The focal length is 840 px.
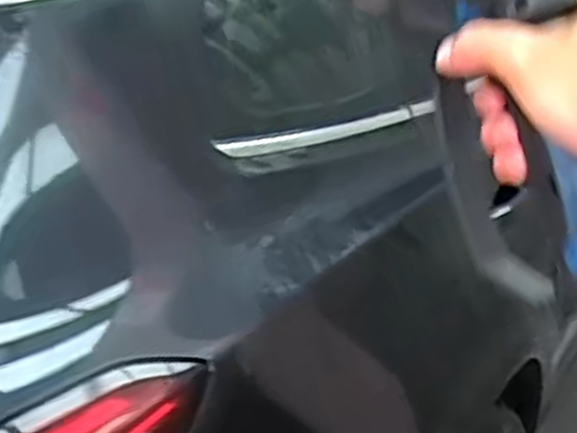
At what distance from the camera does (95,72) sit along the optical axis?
1.528m

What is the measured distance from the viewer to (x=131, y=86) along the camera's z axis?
153.1 centimetres

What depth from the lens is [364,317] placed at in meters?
1.870

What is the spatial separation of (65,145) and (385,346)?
787 millimetres

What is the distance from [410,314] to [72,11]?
34.22 inches

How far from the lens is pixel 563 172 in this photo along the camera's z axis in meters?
0.383

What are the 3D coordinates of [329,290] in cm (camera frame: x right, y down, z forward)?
(10.1, 16.9, 190.3)

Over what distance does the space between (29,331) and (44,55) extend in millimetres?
467

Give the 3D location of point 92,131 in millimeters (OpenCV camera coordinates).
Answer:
(-337, -149, 1579)

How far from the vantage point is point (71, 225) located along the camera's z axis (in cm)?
163.1

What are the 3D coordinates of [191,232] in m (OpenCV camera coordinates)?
(-0.170, 0.032, 1.609)

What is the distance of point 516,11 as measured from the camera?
1.261 feet

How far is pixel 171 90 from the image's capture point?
1.517 m

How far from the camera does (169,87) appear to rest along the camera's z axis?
1.515 meters

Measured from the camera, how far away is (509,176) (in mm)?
418

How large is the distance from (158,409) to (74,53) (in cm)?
85.9
